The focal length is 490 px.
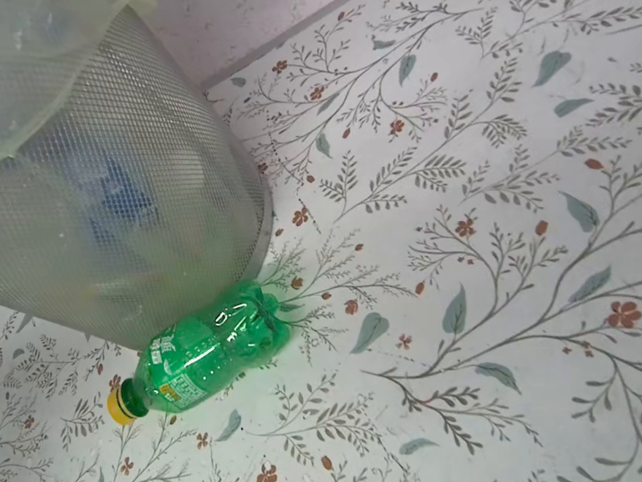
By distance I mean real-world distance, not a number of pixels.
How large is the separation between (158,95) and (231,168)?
0.313 ft

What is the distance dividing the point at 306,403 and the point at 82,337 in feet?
0.97

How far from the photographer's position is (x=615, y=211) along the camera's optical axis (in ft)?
1.06

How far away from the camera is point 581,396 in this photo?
28.7 centimetres

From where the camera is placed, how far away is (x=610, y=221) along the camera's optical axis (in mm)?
322

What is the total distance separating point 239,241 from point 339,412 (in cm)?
15.4

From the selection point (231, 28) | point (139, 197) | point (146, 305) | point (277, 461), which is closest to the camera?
point (139, 197)

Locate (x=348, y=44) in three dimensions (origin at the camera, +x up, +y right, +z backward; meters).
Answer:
(0.184, 0.023, -0.513)

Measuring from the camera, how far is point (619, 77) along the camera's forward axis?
0.36 meters

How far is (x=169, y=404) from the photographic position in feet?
1.19

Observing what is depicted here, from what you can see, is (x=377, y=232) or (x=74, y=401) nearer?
(x=377, y=232)

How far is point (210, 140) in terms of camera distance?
37.6cm

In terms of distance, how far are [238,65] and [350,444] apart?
43.6 centimetres

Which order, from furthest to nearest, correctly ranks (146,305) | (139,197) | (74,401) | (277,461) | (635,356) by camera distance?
(74,401)
(146,305)
(277,461)
(139,197)
(635,356)

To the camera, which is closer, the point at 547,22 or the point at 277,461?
the point at 277,461

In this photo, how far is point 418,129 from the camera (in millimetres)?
423

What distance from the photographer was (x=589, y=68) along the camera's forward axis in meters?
0.38

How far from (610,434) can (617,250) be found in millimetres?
101

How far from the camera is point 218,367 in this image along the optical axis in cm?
35.4

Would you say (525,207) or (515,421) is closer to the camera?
(515,421)

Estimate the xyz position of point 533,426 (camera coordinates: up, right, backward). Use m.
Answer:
(-0.099, 0.119, -0.290)

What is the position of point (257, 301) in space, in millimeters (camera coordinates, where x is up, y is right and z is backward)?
(-43, -50, -365)

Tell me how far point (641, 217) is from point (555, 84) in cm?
11.6
